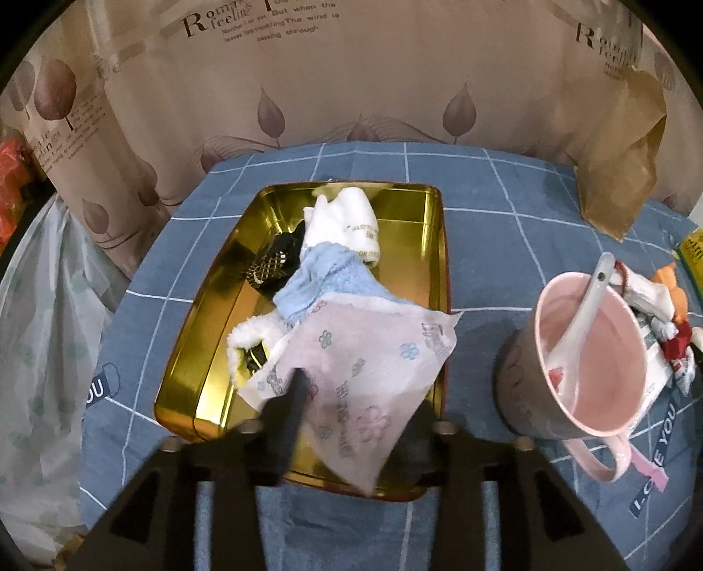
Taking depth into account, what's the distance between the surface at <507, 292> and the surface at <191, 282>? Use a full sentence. The distance of the surface at <507, 292> from the surface at <191, 282> is about 310 mm.
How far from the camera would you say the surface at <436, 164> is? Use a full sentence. The range from the camera to the surface at <436, 164> is 313 mm.
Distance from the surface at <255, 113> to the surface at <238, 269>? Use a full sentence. The distance from the surface at <238, 269> to the surface at <255, 113> is 293 mm.
